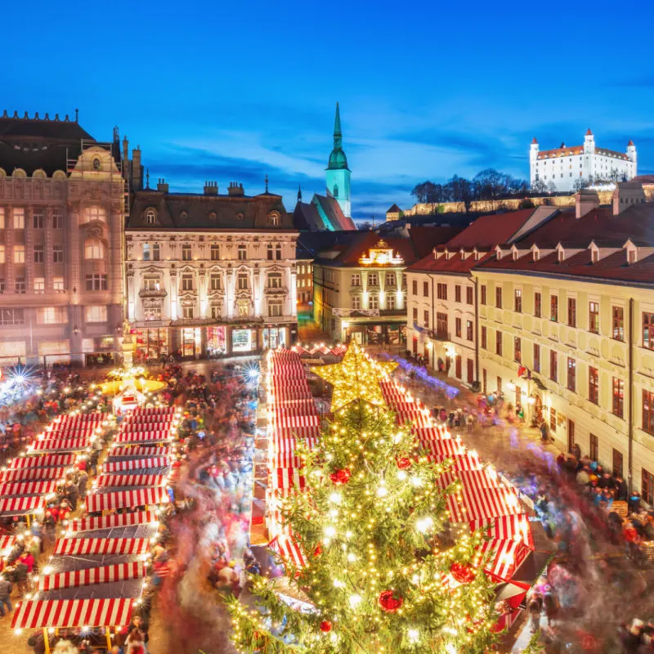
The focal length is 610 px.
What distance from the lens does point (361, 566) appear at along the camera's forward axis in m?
8.11

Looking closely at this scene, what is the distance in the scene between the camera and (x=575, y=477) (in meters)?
21.4

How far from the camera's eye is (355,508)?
26.9ft

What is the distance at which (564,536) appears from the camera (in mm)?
16766

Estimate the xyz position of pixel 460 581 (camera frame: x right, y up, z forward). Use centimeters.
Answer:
(183, -348, 831)

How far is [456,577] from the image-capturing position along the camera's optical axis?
323 inches

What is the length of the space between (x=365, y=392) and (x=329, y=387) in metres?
19.5

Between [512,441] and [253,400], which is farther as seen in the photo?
[253,400]

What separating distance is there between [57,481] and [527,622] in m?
13.6

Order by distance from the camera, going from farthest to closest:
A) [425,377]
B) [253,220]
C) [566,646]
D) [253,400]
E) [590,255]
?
[253,220], [425,377], [253,400], [590,255], [566,646]

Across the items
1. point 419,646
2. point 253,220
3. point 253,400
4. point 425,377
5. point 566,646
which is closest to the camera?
point 419,646

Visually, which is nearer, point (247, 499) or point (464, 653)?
point (464, 653)

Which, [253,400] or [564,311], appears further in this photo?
[253,400]

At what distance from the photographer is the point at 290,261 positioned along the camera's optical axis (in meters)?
53.2

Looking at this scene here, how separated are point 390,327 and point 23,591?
43.0m

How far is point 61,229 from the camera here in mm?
46000

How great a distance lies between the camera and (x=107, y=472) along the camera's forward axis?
61.9 ft

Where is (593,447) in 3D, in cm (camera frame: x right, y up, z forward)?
(1046, -474, 2391)

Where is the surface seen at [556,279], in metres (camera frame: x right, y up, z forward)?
(9.96, 2.04, 26.42)

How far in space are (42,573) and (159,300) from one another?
123 feet

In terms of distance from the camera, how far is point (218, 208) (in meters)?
51.7

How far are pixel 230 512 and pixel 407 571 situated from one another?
1172cm

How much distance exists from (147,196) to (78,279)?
873 cm
